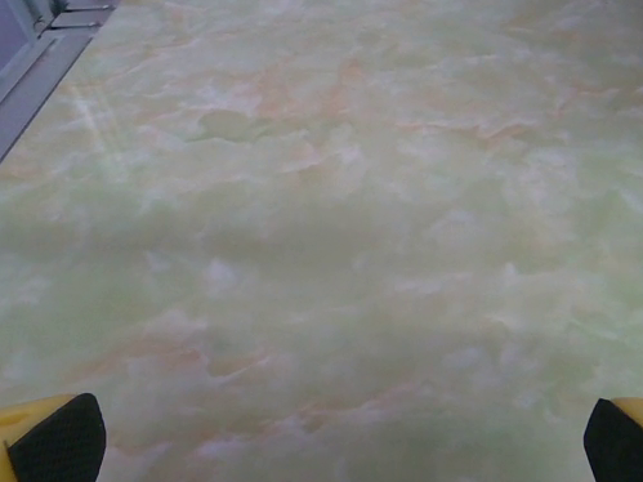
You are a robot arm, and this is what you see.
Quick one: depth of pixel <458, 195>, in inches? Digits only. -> 8.8
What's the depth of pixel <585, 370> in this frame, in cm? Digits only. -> 16.7
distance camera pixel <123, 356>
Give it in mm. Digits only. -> 186
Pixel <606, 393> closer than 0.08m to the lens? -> No.
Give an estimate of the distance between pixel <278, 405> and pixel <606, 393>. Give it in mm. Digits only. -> 107
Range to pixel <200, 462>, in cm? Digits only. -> 16.0
